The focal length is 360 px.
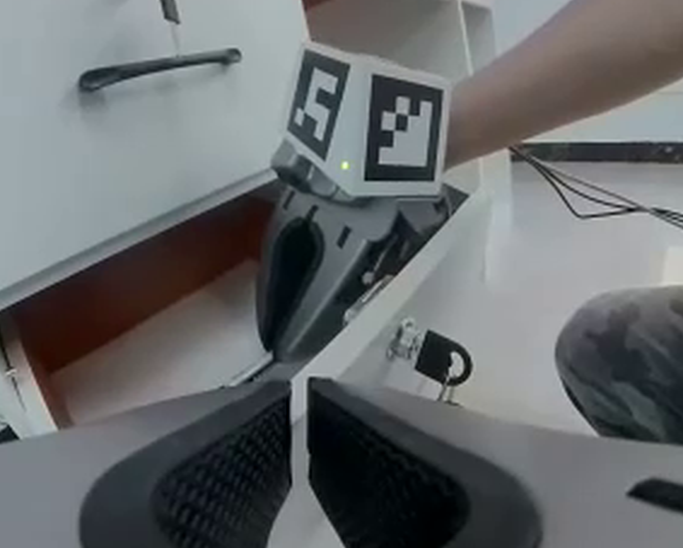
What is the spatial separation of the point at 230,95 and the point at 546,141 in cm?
179.2

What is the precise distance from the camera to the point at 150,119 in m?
0.188

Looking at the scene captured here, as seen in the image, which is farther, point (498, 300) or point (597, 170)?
point (597, 170)

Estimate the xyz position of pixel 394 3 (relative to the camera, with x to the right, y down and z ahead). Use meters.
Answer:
(0.131, -0.582, 0.663)

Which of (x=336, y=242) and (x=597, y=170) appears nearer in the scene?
(x=336, y=242)

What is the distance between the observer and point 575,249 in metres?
0.952

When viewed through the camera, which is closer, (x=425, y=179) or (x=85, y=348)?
(x=425, y=179)

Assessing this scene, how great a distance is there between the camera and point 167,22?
7.10 inches

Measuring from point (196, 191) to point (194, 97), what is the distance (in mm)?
64

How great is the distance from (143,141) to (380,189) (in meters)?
0.142

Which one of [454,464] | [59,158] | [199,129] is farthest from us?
[199,129]

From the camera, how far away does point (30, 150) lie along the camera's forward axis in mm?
139

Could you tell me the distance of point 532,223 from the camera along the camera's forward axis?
3.723ft

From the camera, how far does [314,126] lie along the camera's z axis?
0.574ft

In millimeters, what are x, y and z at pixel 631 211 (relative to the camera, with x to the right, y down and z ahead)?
(968, -166, 1061)

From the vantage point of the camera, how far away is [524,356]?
689mm

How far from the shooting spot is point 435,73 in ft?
2.327

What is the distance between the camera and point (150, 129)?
19.0cm

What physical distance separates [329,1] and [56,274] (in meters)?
0.885

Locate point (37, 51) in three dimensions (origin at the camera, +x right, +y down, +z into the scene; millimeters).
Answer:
(-156, -108, 127)

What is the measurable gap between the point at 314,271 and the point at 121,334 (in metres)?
0.266

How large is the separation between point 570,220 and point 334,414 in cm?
125.7

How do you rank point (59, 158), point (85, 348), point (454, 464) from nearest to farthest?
point (454, 464), point (59, 158), point (85, 348)
